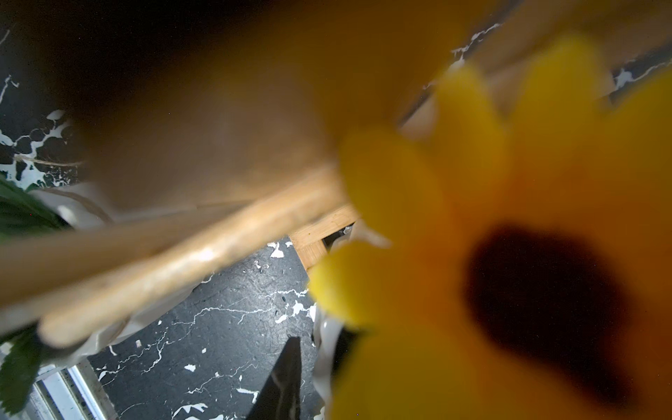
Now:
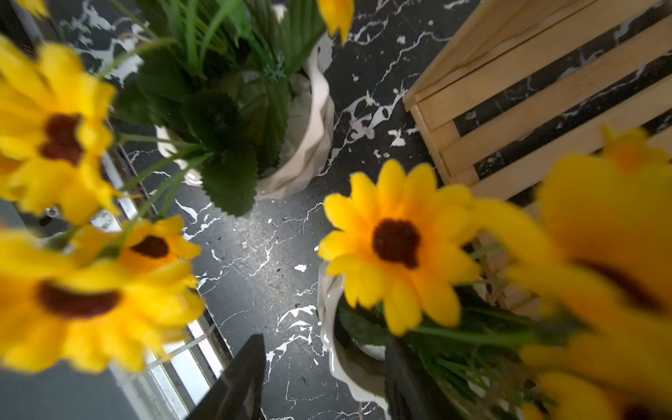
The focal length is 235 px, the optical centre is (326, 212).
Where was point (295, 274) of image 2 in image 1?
[186, 373]
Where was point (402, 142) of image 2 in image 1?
[282, 253]
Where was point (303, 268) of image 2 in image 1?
[193, 368]
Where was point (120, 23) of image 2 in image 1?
[19, 139]
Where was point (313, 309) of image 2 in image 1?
[204, 406]
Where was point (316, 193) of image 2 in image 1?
[201, 298]
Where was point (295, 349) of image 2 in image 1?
out of view
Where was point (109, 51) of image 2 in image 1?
[11, 163]
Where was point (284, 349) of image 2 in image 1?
out of view
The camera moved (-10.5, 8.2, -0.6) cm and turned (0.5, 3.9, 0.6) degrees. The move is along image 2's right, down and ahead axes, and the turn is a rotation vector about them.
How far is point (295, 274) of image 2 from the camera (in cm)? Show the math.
Match in image 1: (186, 373)
Lens distortion: small, but non-square pixels can throw off triangulation
Depth ≈ 19.5 cm
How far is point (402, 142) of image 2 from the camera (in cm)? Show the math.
Match in image 1: (282, 253)
Lens distortion: small
Corrected for the turn = (282, 253) rotated by (-0.5, -3.9, -0.6) degrees = (266, 256)
Disparity in x = 266 - 402 = -136 px
Pixels from centre = 266 - 326 = -60 px
Depth = (focal length × move right - pixels from centre × move ahead) / disparity = (235 × (-10.5) - (-60) × (-0.6)) / (-136) = (-2467.5 - 36) / (-136) = -2503.5 / (-136) = 18.4 cm
